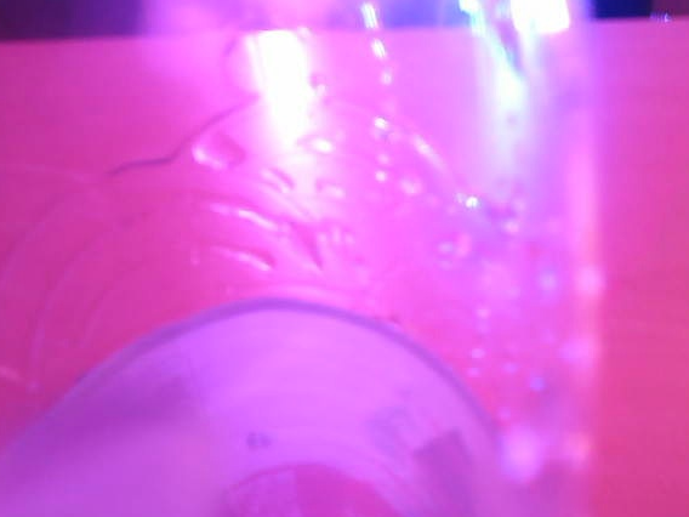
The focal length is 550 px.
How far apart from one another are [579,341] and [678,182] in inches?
6.27

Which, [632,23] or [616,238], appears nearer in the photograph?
[616,238]

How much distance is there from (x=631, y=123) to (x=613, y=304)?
0.202m

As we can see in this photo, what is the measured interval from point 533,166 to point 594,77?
16.5 centimetres

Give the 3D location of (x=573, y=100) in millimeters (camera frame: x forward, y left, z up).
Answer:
(442, -184, 127)

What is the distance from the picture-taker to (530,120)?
1.384 feet

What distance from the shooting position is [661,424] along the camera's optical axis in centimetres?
21.1

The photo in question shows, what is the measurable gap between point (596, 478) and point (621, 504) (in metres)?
0.011

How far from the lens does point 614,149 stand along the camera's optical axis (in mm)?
376

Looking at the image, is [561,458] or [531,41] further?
[531,41]

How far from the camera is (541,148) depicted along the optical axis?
1.269 feet

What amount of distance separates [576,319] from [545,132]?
0.634 feet

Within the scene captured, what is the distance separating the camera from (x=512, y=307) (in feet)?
0.922

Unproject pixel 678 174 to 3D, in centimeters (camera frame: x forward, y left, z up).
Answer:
(34.6, -21.2, 5.3)

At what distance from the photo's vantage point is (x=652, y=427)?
0.210 metres

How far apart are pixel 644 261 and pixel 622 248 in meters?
0.014

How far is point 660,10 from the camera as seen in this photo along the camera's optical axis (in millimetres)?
1005

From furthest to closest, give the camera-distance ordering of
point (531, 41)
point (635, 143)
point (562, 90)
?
point (531, 41) → point (562, 90) → point (635, 143)

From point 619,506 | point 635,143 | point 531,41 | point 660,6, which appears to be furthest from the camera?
point 660,6

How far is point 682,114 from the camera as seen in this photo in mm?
406

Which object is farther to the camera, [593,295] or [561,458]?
[593,295]

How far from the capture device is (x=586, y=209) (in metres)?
0.325

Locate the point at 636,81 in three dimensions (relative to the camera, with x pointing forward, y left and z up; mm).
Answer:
(457, -243, 147)
